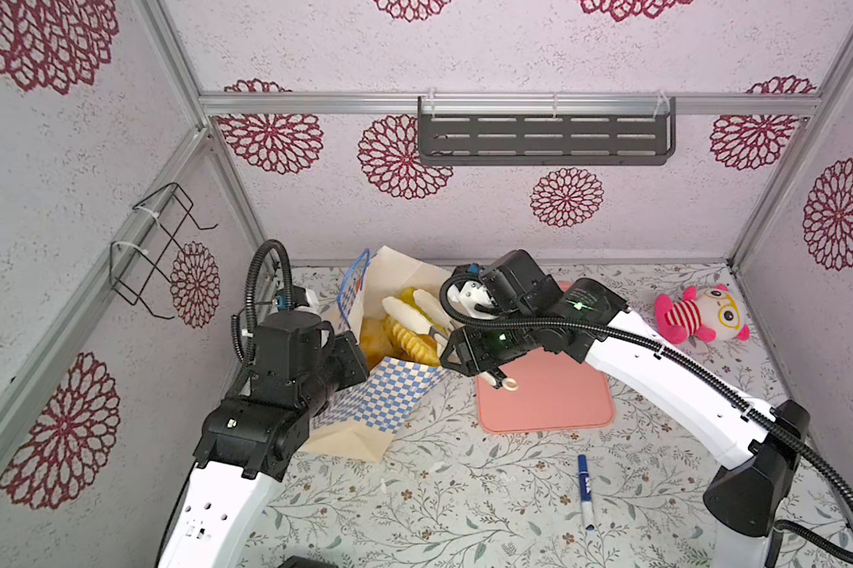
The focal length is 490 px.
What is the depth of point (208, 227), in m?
0.90
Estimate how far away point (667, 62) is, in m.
0.91
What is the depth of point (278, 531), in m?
0.83
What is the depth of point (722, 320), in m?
1.04
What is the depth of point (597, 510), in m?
0.86
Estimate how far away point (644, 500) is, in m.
0.87
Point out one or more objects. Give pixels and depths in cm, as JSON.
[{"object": "black wire rack", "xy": [166, 214], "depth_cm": 82.9}]
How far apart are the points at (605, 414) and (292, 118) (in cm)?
85.4
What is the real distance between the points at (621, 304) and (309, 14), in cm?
73.5
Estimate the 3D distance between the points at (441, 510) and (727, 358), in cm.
67.8
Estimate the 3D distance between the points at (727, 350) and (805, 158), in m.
0.43
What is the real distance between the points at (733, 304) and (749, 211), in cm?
27.5
